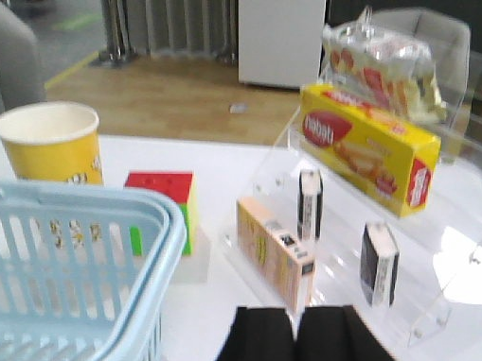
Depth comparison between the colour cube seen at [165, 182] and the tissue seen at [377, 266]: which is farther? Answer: The colour cube.
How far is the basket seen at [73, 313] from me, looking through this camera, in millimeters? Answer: Roughly 510 millimeters.
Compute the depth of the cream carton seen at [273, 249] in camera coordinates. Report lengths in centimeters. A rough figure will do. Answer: Roughly 57 centimeters.
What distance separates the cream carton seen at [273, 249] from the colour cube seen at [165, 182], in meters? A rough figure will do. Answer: Roughly 0.19 meters.
